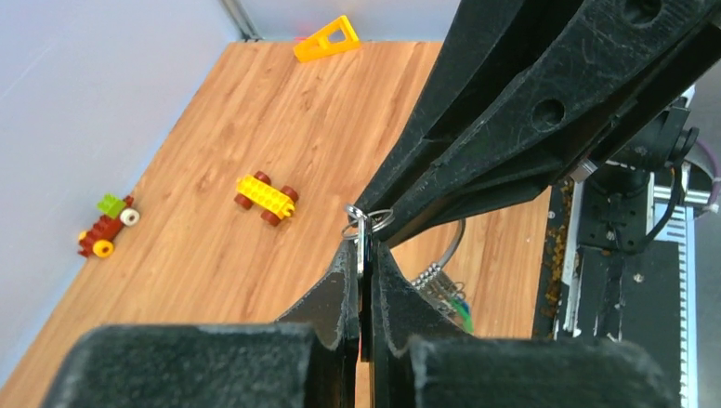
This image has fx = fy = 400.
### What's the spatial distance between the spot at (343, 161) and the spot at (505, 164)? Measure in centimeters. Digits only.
50.8

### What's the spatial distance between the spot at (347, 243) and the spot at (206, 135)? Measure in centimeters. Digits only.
70.7

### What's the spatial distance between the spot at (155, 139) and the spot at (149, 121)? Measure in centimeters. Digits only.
3.8

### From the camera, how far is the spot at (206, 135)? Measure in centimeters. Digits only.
76.9

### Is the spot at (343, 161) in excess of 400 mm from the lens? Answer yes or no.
Yes.

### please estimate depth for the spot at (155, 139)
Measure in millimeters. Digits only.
788

